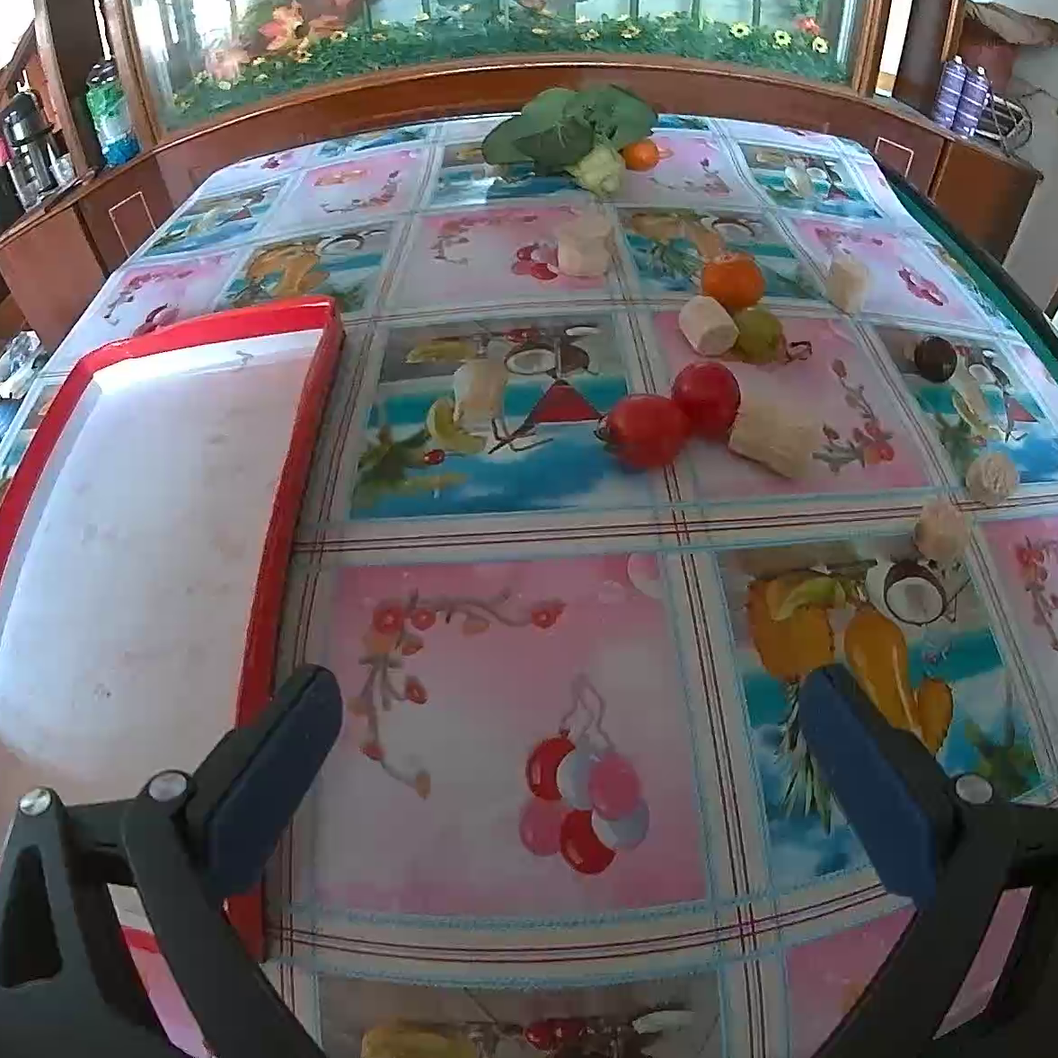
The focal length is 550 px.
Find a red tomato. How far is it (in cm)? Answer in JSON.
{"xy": [709, 394], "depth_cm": 21.7}
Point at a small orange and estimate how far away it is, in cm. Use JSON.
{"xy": [734, 281], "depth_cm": 27.2}
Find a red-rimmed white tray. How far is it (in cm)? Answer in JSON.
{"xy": [115, 638], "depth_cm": 17.1}
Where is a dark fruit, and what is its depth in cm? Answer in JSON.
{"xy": [933, 358], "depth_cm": 25.9}
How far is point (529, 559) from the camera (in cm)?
20.2
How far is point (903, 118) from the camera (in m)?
0.911
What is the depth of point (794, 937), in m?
0.121
